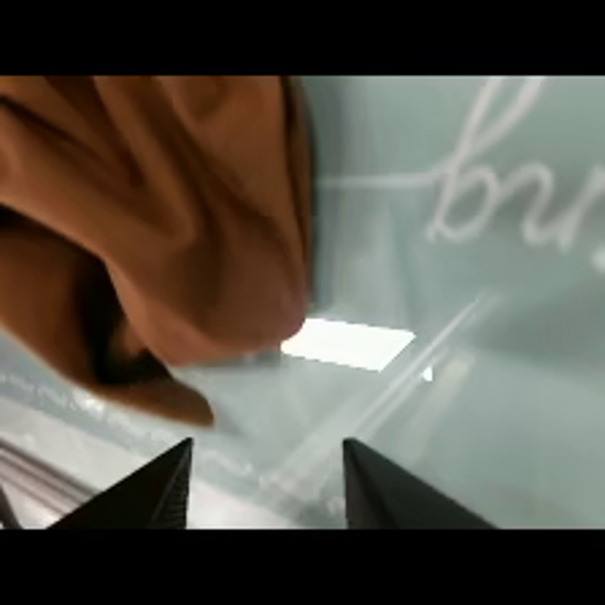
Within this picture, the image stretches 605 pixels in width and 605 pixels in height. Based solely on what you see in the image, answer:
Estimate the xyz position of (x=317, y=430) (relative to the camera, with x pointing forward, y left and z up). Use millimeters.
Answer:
(244, -22, -37)

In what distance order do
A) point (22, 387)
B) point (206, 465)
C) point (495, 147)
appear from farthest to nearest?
point (22, 387), point (206, 465), point (495, 147)

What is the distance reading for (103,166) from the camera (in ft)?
0.67

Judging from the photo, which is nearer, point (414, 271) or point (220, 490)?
point (414, 271)

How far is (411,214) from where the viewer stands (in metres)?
0.17

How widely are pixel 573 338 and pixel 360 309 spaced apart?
6.3 centimetres

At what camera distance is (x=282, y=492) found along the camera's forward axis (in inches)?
11.22

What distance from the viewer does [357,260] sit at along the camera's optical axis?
0.617 ft

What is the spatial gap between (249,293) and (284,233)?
0.03 m

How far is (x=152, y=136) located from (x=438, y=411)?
0.13 metres

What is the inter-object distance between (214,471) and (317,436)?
0.09 meters

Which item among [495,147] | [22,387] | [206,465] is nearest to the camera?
[495,147]

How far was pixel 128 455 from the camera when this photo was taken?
1.276 feet

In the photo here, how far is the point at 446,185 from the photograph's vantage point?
157 mm

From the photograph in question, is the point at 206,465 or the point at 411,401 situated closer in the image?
the point at 411,401

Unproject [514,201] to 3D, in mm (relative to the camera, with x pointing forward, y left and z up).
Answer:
(148, -60, 32)

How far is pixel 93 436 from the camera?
413 millimetres

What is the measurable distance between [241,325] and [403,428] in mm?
66

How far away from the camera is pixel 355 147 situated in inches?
6.66

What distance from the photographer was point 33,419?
0.48 meters

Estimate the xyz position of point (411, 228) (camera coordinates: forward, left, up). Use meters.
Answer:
(0.170, -0.041, 0.030)

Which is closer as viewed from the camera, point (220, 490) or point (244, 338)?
point (244, 338)

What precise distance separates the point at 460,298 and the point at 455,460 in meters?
0.06
